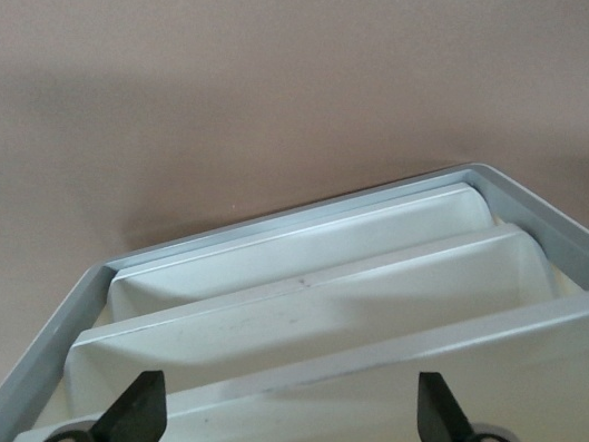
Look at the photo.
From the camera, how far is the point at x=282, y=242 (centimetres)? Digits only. 29.0
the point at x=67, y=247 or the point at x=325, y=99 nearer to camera point at x=325, y=99
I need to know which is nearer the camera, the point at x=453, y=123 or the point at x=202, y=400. point at x=202, y=400
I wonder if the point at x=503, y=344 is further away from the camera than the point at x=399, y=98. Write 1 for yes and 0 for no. 0
